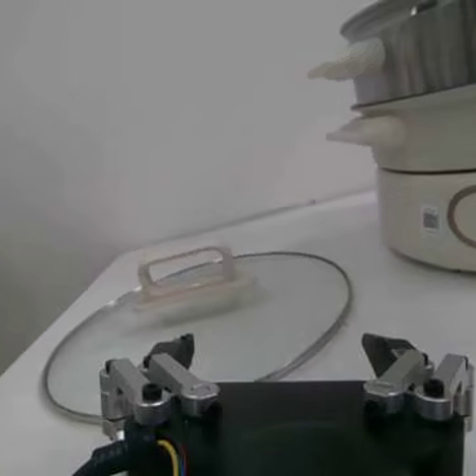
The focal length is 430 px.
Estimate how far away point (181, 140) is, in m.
0.707
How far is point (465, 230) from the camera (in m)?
0.324
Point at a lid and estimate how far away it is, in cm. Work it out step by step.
Pixel: (260, 304)
Edge pixels: (51, 357), (350, 288)
Size in the image = √((350 - 51)² + (357 - 288)²) = 307 px
Real size ≈ 29.1 cm
Depth = focal length · real size / size in the image = 430 · 29.1 / 307 = 40.8 cm
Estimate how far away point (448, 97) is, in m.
0.291
